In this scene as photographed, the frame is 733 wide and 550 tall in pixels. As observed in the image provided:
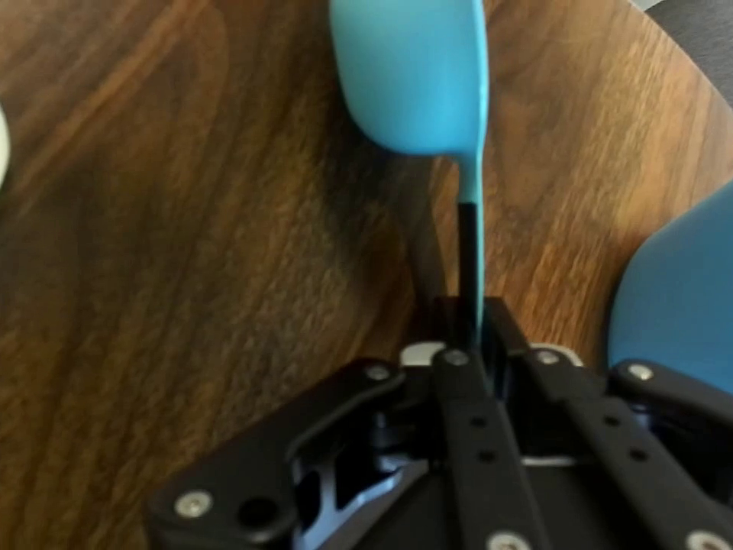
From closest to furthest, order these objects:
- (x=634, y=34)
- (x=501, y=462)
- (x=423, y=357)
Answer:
(x=501, y=462) → (x=423, y=357) → (x=634, y=34)

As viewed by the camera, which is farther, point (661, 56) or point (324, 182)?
point (661, 56)

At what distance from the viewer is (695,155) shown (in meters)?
0.292

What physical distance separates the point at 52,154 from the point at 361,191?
81 millimetres

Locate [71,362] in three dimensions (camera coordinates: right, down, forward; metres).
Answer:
(-0.063, 0.019, 0.120)

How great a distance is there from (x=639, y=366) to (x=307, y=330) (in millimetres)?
82

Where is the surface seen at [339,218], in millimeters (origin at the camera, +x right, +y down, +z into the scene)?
(-8, -17, 163)

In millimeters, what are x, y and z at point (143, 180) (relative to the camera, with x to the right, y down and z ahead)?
(-53, -22, 133)

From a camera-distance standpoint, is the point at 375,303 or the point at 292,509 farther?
the point at 375,303

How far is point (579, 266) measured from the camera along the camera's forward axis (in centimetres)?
22.6

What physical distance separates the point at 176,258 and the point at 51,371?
36 millimetres

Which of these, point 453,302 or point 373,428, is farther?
point 453,302

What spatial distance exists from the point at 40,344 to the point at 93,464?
2.8 centimetres

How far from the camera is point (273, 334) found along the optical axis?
0.147 m

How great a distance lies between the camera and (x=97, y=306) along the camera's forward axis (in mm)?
124

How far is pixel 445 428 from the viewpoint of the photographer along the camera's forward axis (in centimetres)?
9.5

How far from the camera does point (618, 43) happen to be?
10.29 inches

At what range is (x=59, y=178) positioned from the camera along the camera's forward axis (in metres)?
0.123

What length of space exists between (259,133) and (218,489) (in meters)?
0.097

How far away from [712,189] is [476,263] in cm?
21.3

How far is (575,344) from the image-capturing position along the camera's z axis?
0.219m

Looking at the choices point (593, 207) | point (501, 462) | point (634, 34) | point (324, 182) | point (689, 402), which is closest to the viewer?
point (501, 462)

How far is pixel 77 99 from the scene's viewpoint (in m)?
0.126
